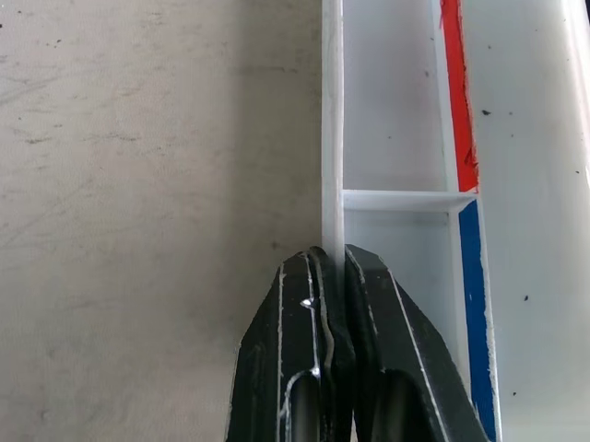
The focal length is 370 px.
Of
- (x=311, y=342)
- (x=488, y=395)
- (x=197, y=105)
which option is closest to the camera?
(x=311, y=342)

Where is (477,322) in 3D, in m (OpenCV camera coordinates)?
(0.049, 0.027, 0.095)

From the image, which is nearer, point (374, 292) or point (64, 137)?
point (374, 292)

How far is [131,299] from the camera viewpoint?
0.317 ft

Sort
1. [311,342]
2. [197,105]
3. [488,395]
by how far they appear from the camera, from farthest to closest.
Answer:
[197,105] > [488,395] > [311,342]

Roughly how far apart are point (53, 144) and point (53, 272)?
39 mm

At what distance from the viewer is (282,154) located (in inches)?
4.31

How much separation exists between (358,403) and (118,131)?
98 millimetres

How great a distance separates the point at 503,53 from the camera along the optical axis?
12.0 centimetres

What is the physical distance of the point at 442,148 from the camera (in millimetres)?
112

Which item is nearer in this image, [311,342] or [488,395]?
[311,342]

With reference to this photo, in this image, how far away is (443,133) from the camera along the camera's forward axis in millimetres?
114

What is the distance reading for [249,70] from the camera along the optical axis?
11.5 centimetres

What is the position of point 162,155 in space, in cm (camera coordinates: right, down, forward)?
(-3.8, -2.0, 10.7)

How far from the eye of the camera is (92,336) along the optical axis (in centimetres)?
9.4

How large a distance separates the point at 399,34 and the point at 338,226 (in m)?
0.077

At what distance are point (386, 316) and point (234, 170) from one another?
0.206 ft

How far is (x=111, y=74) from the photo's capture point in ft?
0.372

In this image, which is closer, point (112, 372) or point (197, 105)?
point (112, 372)

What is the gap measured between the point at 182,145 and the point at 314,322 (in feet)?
0.231

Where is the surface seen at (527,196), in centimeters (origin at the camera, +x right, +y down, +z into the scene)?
(7.3, -0.8, 10.9)

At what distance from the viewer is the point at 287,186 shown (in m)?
0.107

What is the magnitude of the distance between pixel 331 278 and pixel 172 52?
9.0 centimetres
